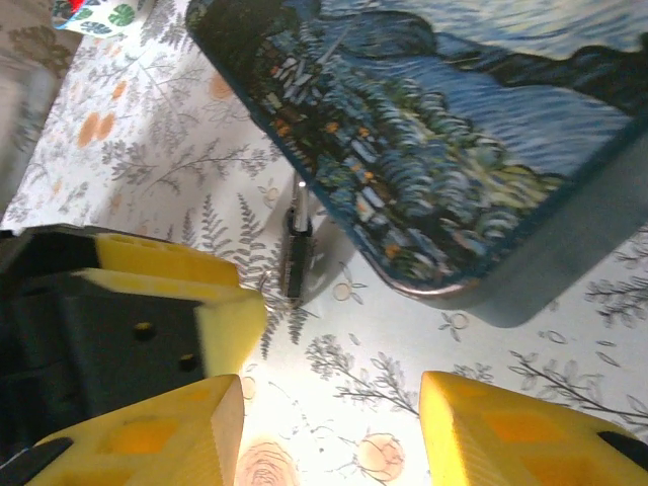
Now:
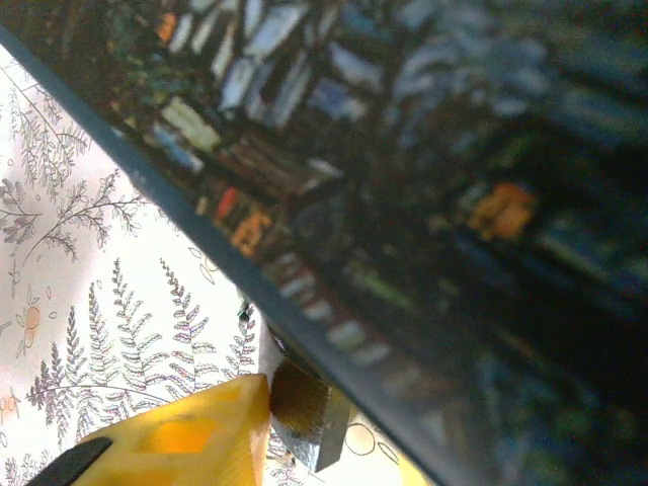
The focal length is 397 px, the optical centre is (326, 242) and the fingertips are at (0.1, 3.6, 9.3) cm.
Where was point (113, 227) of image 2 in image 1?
[209, 174]
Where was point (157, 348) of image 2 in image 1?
[227, 248]
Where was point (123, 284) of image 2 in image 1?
[210, 209]
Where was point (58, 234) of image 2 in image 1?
[168, 178]
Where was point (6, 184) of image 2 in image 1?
[134, 146]
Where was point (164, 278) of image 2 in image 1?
[239, 205]
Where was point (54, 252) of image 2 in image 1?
[163, 190]
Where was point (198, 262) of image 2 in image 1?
[263, 195]
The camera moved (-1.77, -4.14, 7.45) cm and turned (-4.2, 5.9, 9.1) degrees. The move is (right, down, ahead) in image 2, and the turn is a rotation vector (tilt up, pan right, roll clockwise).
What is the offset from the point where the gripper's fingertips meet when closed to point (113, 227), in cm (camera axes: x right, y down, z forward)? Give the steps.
Same point in image 1: (209, 174)
Lens distortion: small
Corrected for the turn = (209, 174) rotated by (4.2, -5.9, -9.1) degrees = (149, 164)
Shift in y = 164 - 227 = -63 px
Pixels from centre = 164 - 242 = -78 px
Depth = (focal length * move down - pixels from centre * move ahead) / shift = (397 * (-4.14) - (-78) * 7.45) / (-63) = (-1643.58 - (-581.1)) / (-63) = -1062.48 / (-63) = 16.9 cm
Right of the camera = (x - centre x) * depth / focal length = (113 - 326) * 16.9 / 397 = -9.1 cm
Down from the camera = (y - centre y) * depth / focal length = (227 - 242) * 16.9 / 397 = -0.6 cm
From the fingertips = (right, down, depth) - fingertips = (-9.1, -0.6, 16.9) - (0.1, 3.6, 9.3) = (-9.2, -4.2, 7.6) cm
Is that point where the fingertips would close? no
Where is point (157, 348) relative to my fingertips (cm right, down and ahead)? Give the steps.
Same point in image 1: (227, 248)
Lens distortion: small
Corrected for the turn = (227, 248) rotated by (4.2, -5.9, -9.1) degrees = (182, 238)
Shift in y = 238 - 348 = -110 px
Pixels from centre = 238 - 242 = -4 px
Depth = (focal length * move down - pixels from centre * move ahead) / shift = (397 * (-4.14) - (-4) * 7.45) / (-110) = (-1643.58 - (-29.8)) / (-110) = -1613.78 / (-110) = 14.7 cm
Right of the camera = (x - centre x) * depth / focal length = (157 - 326) * 14.7 / 397 = -6.3 cm
Down from the camera = (y - centre y) * depth / focal length = (348 - 242) * 14.7 / 397 = 3.9 cm
From the fingertips = (right, down, depth) - fingertips = (-6.3, 3.9, 14.7) - (0.1, 3.6, 9.3) = (-6.4, 0.3, 5.4) cm
Is that point where the fingertips would close? no
